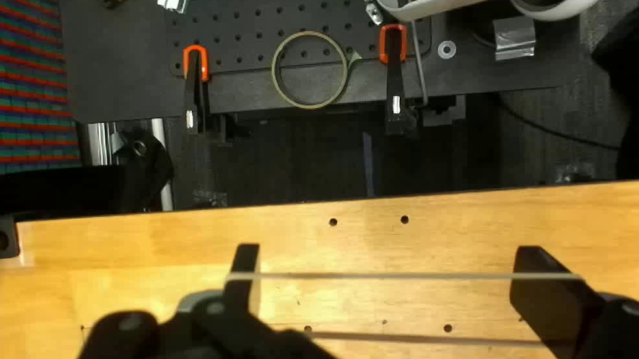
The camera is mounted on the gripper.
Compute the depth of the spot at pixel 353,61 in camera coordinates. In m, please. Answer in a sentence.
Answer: The estimated depth of the spot at pixel 353,61 from the camera is 0.557 m.
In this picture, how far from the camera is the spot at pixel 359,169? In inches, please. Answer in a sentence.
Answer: In camera coordinates, the spot at pixel 359,169 has a depth of 57.1 in.
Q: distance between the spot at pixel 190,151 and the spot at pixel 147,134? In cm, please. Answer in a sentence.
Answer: In the real scene, the spot at pixel 190,151 and the spot at pixel 147,134 are separated by 17.3 cm, point to point.
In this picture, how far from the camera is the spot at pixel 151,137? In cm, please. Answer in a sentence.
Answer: Looking through the camera, the spot at pixel 151,137 is about 158.8 cm away.
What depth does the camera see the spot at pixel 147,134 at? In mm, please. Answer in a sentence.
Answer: Seen from the camera, the spot at pixel 147,134 lies at a depth of 1596 mm.
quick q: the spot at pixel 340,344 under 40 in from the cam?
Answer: yes
